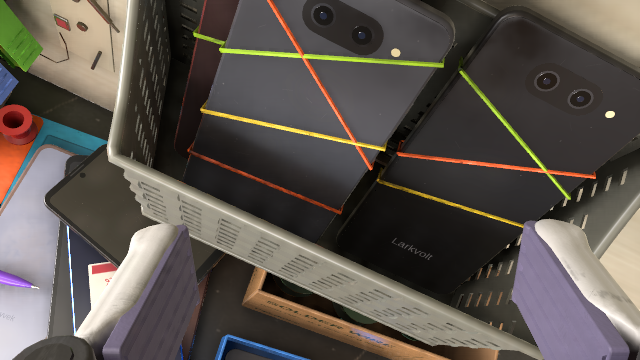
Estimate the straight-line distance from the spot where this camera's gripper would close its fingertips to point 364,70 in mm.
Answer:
87

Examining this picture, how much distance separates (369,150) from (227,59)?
67 mm

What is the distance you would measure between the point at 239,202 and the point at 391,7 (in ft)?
0.404

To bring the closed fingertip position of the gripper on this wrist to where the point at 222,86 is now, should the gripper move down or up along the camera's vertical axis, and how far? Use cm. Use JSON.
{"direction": "up", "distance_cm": 6.1}

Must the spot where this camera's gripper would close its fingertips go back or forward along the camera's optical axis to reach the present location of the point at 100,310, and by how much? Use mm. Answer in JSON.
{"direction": "back", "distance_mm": 29}

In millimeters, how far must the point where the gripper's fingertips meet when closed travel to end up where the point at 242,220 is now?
75

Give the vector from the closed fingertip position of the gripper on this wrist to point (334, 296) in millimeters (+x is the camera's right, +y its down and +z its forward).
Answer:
(-1, 39, 149)

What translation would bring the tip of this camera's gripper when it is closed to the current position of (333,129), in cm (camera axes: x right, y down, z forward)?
(-0.3, -4.4, 8.0)

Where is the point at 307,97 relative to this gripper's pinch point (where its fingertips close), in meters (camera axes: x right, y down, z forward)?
(-0.014, -0.056, 0.072)

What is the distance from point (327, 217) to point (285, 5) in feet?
0.339

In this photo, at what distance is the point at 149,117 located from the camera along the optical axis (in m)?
0.259

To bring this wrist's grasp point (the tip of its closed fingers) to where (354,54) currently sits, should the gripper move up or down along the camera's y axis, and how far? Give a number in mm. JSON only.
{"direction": "up", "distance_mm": 69}

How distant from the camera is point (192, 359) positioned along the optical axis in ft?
1.238

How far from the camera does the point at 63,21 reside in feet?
1.040

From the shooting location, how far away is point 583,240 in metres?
0.122

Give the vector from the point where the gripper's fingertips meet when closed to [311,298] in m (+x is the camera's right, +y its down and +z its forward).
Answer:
(-0.015, 0.069, 0.277)

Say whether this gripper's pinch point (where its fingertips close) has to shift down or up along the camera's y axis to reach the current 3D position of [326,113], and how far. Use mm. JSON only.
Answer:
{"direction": "up", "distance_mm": 50}

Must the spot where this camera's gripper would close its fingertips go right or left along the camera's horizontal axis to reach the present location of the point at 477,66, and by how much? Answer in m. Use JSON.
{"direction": "right", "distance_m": 0.052}

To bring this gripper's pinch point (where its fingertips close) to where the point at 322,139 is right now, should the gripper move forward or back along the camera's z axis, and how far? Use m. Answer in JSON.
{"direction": "forward", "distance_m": 0.084}

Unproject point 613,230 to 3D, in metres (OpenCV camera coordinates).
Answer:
(0.122, 0.021, 0.217)
